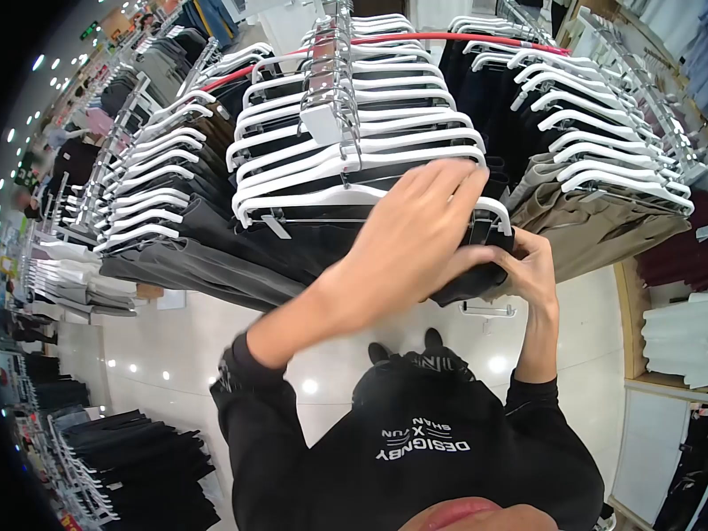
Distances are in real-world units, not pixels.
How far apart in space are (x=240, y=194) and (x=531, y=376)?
1.733 feet

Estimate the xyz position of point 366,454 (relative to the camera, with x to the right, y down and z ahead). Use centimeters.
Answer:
(0.6, 21.3, 25.3)

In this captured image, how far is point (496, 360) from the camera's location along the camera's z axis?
1510 millimetres

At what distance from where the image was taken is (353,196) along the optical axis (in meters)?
0.277

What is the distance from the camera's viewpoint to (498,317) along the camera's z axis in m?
1.460

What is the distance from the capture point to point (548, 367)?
1.095ft

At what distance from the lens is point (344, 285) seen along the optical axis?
0.207 m

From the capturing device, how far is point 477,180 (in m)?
0.202

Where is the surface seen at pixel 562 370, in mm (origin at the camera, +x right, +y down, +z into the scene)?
(1496, 772, 1433)

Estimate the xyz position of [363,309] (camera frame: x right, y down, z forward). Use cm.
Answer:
(0.7, 3.2, 20.1)

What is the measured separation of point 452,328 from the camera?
4.963 ft

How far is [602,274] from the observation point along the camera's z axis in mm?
1210

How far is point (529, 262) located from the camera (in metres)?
0.286
